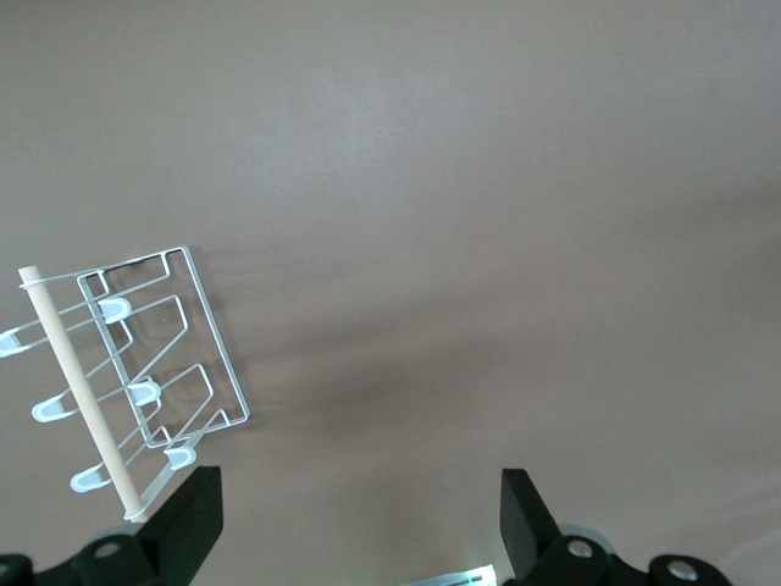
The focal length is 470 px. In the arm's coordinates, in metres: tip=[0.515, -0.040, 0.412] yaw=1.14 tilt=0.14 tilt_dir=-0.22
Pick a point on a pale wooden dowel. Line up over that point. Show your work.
Pale wooden dowel: pixel (39, 293)
Going straight down, the gripper lands at: (375, 273)
Gap right in the image ≈ -0.271 m
Gap up in the image ≈ 0.021 m (as if seen from straight overhead; perspective puts the point's pixel below the landing spot)
Image right, in the arm's axes = (cos(yaw), sin(yaw)) = (cos(1.14), sin(1.14)) = (0.418, 0.909)
Image up, in the arm's axes = (-sin(yaw), cos(yaw)) = (-0.909, 0.418)
Move = gap right * image right + gap up * image up = -0.271 * (0.418, 0.909) + 0.021 * (-0.909, 0.418) = (-0.132, -0.238) m
Target = tip + move = (0.515, -0.040) + (-0.132, -0.238) = (0.383, -0.278) m
Length of the move = sqrt((-0.132)^2 + (-0.238)^2) = 0.272 m
Lined up before the move (within 0.02 m)? 0.272 >= 0.02, so no
